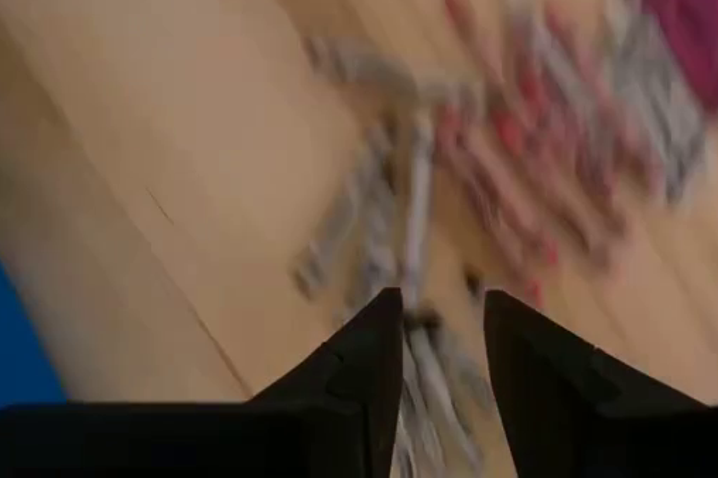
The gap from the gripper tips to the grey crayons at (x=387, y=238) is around 10.9cm.
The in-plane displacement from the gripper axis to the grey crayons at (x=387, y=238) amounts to 1.7cm to the left and 2.6cm down.
